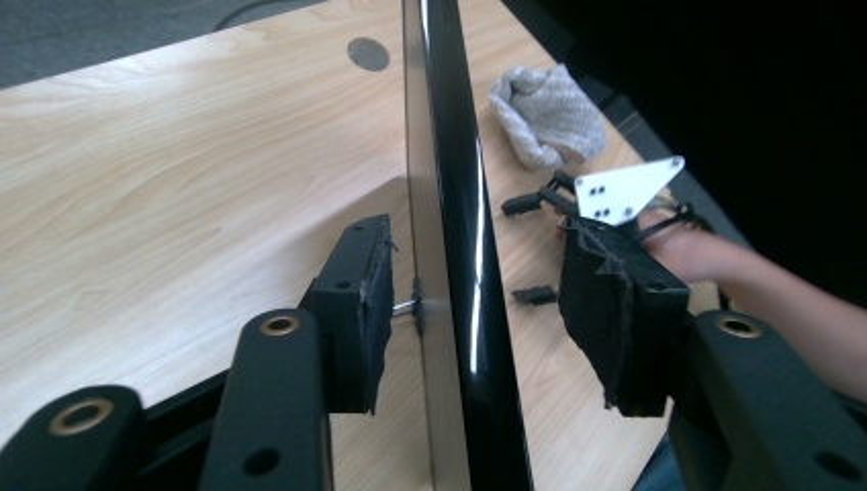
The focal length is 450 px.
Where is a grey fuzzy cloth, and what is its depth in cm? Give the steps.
Location: (542, 107)
Opposite edges: (525, 68), (571, 160)
Size in pixels = sqrt((571 - 525)^2 + (160 - 68)^2) = 103 px
Physical size ≈ 10.9 cm
Depth = focal length * physical size / size in pixels = 450 * 10.9 / 103 = 47.6 cm
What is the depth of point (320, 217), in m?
0.405
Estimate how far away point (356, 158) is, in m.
0.444
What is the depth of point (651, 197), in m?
0.348
